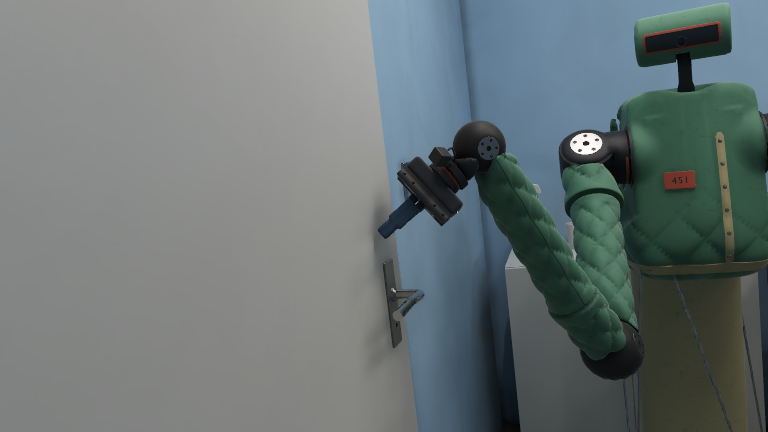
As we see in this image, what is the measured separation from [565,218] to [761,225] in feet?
3.61

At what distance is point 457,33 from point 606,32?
0.58m

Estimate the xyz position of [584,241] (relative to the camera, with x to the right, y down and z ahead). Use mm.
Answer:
(441, 56, 1301)

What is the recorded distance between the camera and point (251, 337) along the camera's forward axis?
0.63m

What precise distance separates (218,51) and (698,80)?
215.3 cm

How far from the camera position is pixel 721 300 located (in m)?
1.60

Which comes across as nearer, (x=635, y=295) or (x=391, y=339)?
(x=391, y=339)

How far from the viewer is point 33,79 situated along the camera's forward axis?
0.41 metres

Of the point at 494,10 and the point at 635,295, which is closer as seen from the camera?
the point at 635,295

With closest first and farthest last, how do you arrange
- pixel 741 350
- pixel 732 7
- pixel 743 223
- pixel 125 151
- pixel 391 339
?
1. pixel 125 151
2. pixel 391 339
3. pixel 743 223
4. pixel 741 350
5. pixel 732 7

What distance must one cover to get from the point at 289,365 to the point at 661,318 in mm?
1308

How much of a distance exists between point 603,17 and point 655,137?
1.08m

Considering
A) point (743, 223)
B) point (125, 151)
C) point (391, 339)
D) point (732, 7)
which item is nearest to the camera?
point (125, 151)

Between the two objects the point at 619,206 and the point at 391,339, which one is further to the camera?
the point at 619,206

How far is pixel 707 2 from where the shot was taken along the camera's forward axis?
2.20m

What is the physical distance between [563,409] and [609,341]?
46.30 inches

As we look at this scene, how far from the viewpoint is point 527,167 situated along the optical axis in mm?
2462

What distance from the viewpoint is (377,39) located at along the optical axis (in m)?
1.24

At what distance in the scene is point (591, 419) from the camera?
6.924ft

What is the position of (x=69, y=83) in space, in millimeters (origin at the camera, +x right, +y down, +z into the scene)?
(-232, -98, 436)

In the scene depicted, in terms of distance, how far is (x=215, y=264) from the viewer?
22.85 inches

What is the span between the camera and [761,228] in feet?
4.44

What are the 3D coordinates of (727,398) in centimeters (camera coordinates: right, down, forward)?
(95.0, 50.5, 163.6)
